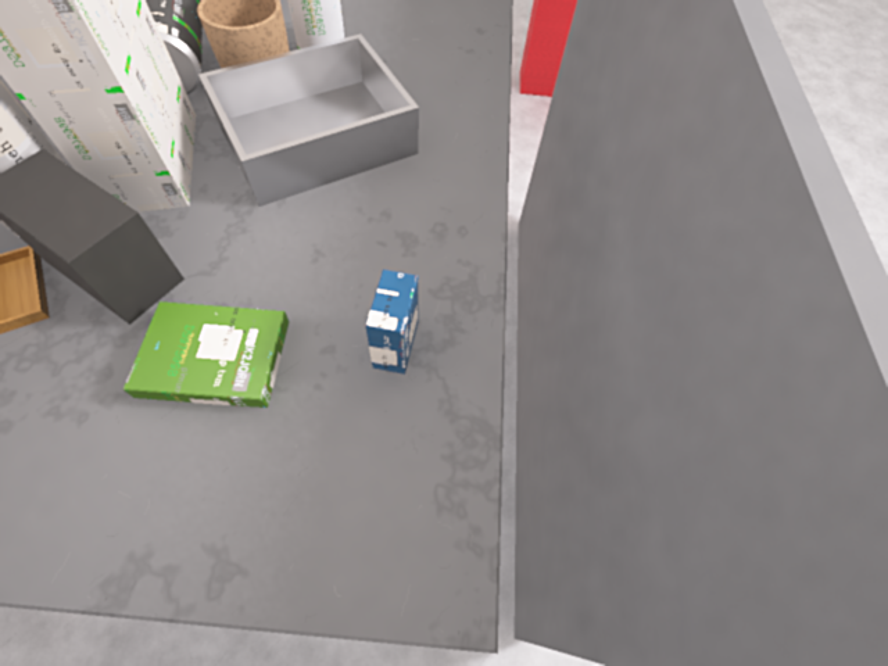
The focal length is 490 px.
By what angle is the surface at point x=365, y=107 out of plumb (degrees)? 90 degrees
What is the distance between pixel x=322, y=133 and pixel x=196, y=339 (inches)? 7.8 inches
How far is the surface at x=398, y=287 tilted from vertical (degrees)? 90 degrees
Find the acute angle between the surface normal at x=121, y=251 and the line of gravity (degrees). 90 degrees
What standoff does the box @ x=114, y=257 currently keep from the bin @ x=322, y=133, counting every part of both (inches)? 3.6 inches
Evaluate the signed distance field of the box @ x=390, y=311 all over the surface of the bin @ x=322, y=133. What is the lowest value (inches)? 6.1 inches
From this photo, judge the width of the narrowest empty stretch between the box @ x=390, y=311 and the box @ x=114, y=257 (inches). 6.6 inches
